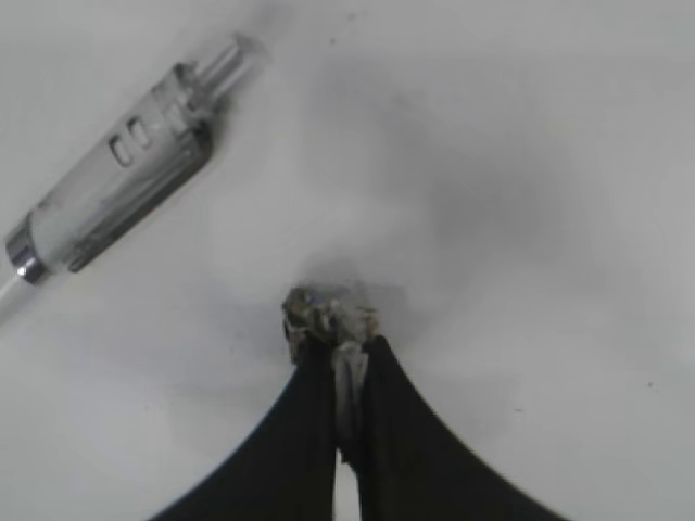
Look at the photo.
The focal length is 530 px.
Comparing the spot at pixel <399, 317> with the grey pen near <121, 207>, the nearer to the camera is the grey pen near <121, 207>.
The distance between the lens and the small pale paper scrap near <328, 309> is 4.5 in.
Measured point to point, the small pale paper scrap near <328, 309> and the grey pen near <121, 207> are 1.8 in apart.
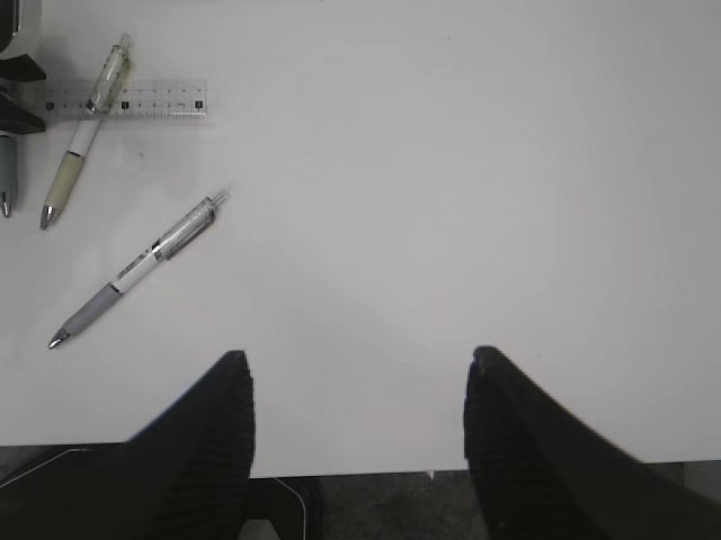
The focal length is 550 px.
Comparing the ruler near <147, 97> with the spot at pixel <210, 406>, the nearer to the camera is the spot at pixel <210, 406>.
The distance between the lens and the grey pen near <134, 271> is 14.4 in.
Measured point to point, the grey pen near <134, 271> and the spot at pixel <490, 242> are 9.6 in apart.
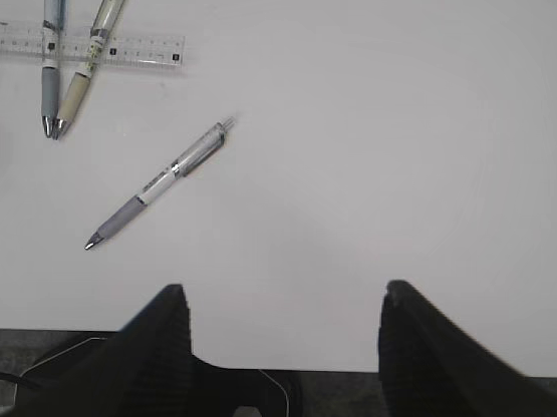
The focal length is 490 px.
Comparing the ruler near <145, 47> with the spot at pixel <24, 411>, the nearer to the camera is the spot at pixel <24, 411>.
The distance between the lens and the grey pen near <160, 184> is 14.8 in.
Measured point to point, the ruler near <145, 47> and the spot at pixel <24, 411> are 14.2 in apart.
